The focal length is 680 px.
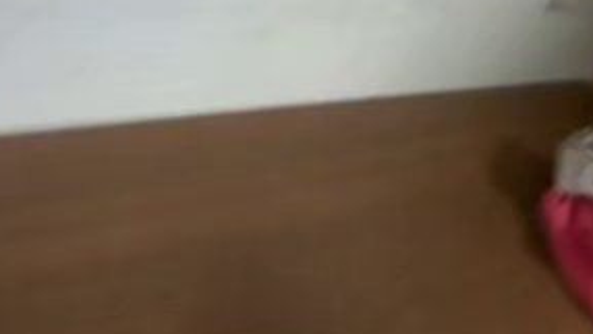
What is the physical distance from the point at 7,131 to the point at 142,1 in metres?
0.164

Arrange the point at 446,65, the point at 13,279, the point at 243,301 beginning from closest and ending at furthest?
the point at 13,279 < the point at 243,301 < the point at 446,65

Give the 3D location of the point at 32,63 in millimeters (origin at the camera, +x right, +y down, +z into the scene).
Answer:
(-212, -82, 555)

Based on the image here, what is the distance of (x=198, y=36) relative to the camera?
62.0 centimetres

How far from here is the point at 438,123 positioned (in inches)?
32.83

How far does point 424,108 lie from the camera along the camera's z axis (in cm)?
84.7

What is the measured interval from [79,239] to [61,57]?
5.95 inches

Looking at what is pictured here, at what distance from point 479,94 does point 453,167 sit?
0.612 ft

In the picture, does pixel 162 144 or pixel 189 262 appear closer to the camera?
pixel 189 262

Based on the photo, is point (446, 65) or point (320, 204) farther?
point (446, 65)

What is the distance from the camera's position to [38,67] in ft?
1.836

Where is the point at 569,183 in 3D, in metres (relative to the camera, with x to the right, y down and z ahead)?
(0.299, 0.019, 0.730)

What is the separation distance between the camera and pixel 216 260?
564mm

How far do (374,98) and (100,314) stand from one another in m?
0.450

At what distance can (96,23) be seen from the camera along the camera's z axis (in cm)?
55.7

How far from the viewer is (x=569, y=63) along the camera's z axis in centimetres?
100.4

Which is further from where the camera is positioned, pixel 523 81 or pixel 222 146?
pixel 523 81

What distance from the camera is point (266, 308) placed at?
54.4cm

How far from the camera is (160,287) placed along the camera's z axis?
52.6 cm

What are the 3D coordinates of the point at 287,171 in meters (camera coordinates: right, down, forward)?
(-0.009, 0.005, 0.676)

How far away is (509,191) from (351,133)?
19.9 cm

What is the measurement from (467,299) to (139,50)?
0.375 m

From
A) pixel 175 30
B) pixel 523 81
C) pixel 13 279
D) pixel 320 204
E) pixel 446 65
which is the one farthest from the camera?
pixel 523 81
